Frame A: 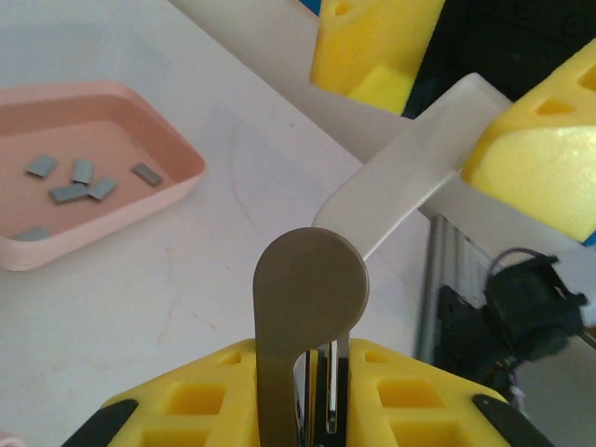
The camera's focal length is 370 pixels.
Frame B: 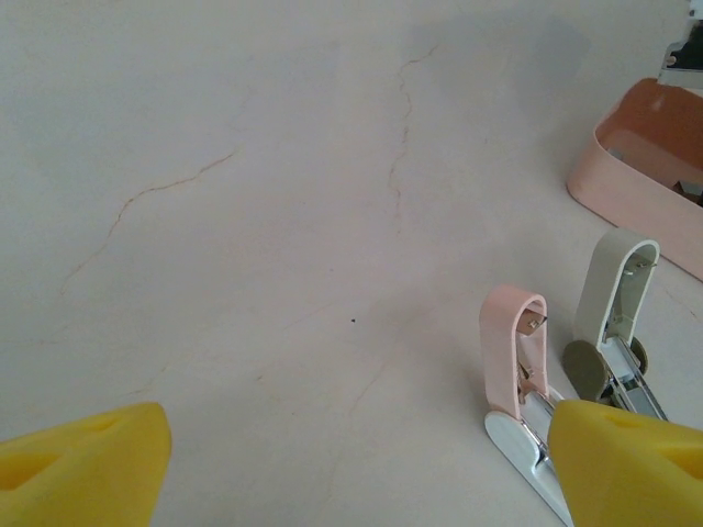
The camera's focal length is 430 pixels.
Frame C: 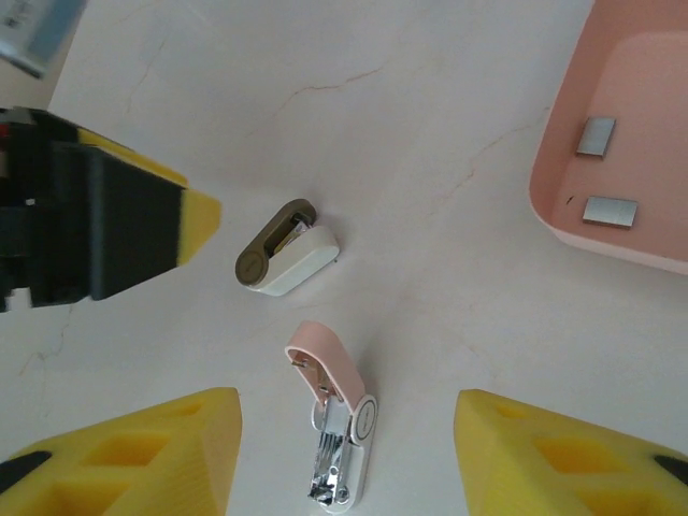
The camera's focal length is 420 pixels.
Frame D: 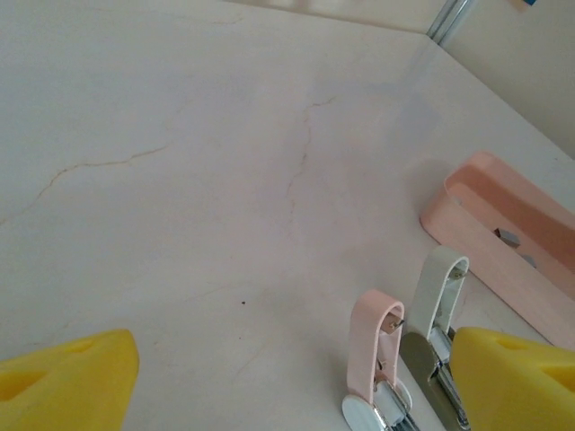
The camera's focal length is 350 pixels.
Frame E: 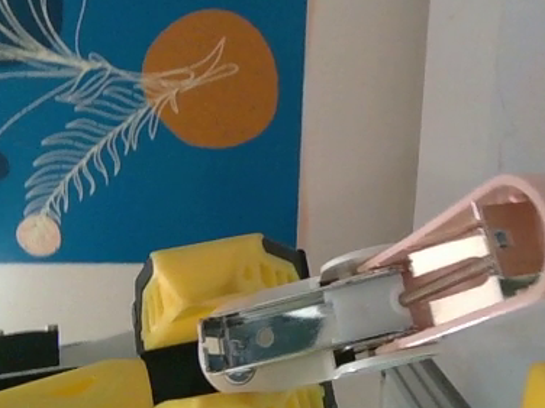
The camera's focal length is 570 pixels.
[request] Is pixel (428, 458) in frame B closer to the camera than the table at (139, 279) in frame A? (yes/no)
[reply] yes
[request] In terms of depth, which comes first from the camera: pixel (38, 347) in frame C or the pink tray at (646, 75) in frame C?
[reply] the pink tray at (646, 75) in frame C
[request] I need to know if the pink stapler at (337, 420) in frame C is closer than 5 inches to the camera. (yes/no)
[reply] no
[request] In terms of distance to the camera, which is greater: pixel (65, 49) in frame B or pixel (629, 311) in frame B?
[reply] pixel (65, 49) in frame B
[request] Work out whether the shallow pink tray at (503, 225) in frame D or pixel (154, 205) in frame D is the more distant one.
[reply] the shallow pink tray at (503, 225) in frame D
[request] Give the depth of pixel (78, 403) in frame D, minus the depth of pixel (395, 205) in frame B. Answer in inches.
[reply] -7.8 inches
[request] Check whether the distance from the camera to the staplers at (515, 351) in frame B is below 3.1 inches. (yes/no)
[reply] no
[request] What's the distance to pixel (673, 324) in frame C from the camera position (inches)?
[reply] roughly 7.1 inches
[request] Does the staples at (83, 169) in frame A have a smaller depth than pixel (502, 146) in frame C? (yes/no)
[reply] no
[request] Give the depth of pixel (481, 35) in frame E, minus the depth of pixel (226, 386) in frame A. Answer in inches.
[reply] 16.3 inches
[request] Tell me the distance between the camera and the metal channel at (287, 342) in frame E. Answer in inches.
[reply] roughly 5.2 inches
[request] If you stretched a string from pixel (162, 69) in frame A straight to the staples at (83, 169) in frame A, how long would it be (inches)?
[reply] roughly 9.4 inches
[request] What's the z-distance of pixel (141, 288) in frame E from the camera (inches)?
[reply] roughly 7.7 inches
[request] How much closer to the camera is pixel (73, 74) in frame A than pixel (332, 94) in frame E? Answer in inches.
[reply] 12.3 inches
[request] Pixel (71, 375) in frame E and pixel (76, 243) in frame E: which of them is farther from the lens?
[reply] pixel (76, 243) in frame E
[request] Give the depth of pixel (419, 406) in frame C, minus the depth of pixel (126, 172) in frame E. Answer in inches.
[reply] -18.7 inches
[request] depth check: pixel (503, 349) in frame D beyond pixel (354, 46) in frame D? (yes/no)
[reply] no
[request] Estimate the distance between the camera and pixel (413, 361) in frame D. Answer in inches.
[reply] roughly 8.5 inches
